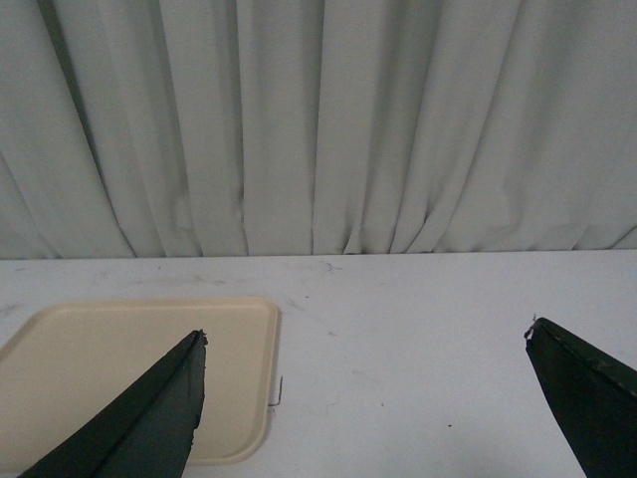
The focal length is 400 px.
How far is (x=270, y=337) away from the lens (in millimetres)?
470

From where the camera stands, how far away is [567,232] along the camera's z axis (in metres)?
0.611

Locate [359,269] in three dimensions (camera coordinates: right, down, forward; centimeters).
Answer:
(6.1, 3.8, 59.7)

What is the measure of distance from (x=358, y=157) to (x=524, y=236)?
0.306m

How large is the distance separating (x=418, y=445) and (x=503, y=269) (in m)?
0.336

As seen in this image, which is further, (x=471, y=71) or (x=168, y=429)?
(x=471, y=71)

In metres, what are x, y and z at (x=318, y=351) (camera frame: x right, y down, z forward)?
(0.000, 0.123, 0.456)

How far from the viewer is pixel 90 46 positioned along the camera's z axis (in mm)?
448

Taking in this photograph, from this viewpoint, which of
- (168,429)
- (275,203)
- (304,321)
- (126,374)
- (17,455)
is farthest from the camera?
(275,203)

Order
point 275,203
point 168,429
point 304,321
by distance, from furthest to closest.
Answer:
1. point 275,203
2. point 304,321
3. point 168,429

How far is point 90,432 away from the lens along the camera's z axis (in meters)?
0.066

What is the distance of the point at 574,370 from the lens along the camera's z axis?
8.3cm

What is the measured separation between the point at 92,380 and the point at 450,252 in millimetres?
520

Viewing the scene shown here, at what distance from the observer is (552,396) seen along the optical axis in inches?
3.61

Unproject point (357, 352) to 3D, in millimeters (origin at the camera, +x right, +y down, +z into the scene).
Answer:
(45, 124, 454)

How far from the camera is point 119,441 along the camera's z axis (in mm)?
65

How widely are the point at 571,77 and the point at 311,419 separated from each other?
19.28 inches

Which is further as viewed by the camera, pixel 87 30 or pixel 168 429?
pixel 87 30

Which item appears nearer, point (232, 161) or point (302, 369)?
point (302, 369)

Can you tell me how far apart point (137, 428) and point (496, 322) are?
503 mm

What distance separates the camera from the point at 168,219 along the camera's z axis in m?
0.572

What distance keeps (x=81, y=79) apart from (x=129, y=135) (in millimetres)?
81

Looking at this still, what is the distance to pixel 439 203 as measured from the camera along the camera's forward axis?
554 millimetres
